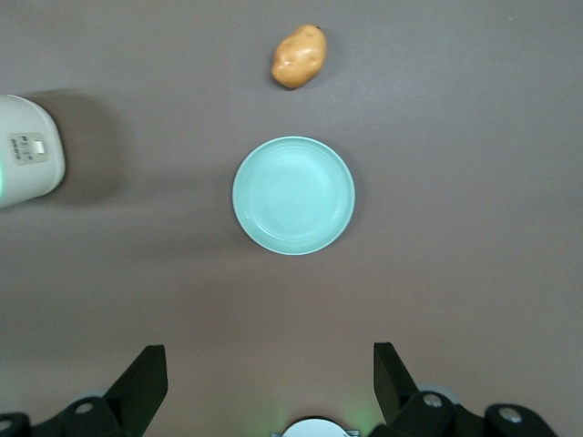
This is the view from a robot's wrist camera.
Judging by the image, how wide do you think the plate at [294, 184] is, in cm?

Around 20.0 cm

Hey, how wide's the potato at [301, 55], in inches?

Around 3.5 in

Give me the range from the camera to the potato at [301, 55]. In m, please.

Around 0.493 m

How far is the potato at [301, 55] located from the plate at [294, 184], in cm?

Around 19.7 cm

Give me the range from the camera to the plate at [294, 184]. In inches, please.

Around 23.0 in

